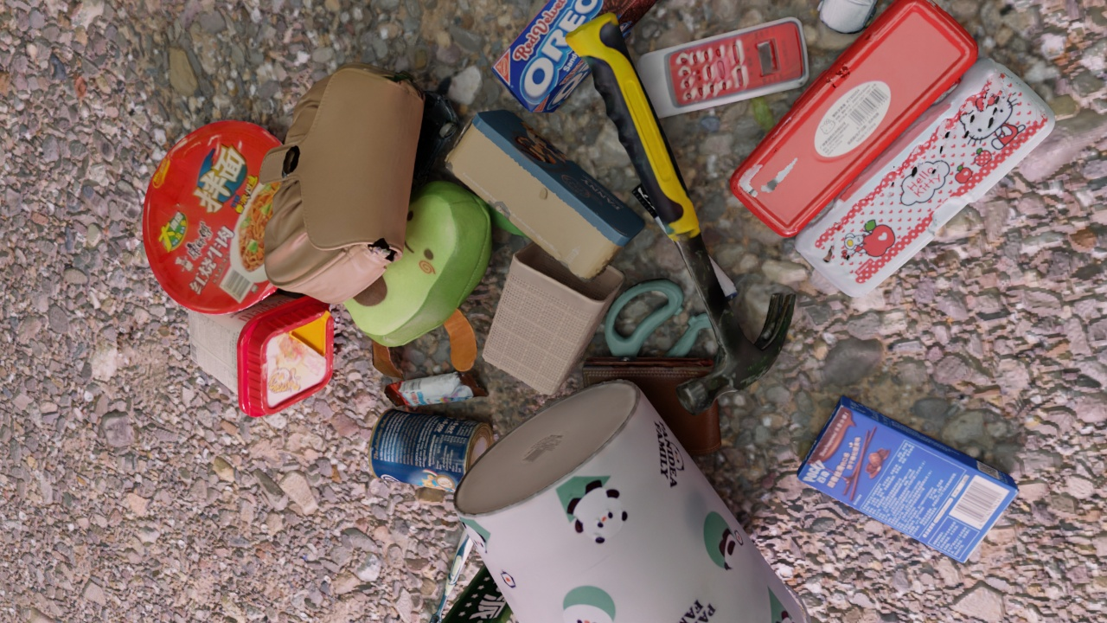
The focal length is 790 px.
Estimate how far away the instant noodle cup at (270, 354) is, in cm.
83.5
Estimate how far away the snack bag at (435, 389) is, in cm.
82.5
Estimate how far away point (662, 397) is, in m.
0.720
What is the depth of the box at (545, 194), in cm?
69.4
